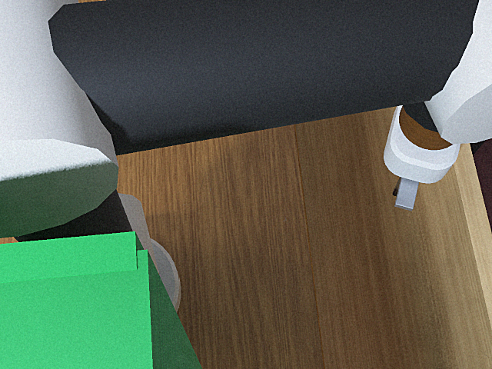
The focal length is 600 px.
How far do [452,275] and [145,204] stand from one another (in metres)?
0.346

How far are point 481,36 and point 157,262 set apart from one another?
42.6 cm

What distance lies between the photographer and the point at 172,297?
621mm

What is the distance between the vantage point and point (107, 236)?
0.188 meters

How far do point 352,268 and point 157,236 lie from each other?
1.458 ft

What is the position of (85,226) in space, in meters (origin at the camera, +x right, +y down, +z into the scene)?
(-0.097, 0.025, 0.360)

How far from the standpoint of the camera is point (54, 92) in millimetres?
236

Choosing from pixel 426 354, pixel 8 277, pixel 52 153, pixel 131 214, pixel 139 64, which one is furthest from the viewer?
pixel 426 354

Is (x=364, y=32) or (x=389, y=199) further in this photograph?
(x=389, y=199)

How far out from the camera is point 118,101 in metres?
0.258

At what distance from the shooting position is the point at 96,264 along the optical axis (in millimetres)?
185

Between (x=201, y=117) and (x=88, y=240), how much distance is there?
0.106 m

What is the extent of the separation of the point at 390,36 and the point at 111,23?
13.3cm

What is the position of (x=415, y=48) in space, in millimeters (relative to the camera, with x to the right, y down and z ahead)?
(85, -68, 298)

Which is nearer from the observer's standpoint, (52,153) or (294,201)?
(52,153)

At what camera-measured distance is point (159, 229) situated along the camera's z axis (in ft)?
2.252

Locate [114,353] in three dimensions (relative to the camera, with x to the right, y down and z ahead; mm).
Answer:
(-39, 50, 175)

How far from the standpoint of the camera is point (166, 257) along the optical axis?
63.8 cm

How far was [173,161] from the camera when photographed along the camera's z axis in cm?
72.0

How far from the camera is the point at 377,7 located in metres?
0.292

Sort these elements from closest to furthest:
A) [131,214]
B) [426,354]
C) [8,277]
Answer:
[8,277]
[131,214]
[426,354]

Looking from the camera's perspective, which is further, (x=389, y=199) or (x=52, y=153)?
(x=389, y=199)

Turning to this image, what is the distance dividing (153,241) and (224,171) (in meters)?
0.129
